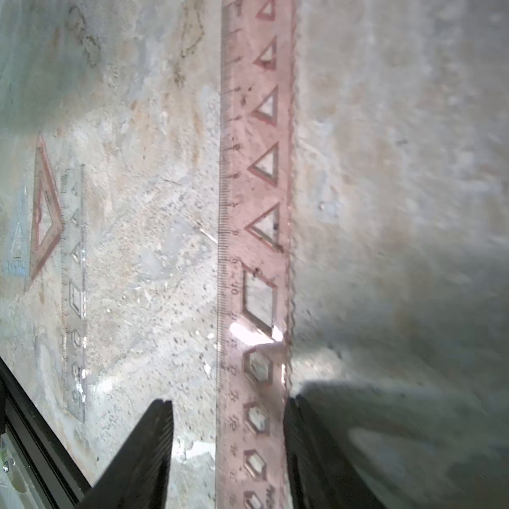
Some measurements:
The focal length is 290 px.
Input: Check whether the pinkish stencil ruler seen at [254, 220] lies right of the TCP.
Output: yes
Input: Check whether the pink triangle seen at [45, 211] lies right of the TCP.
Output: no
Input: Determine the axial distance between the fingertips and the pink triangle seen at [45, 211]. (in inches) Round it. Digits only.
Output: 6
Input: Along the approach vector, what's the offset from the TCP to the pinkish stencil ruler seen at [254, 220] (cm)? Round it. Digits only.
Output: 3
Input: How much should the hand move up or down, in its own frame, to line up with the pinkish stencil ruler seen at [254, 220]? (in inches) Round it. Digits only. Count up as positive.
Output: 2
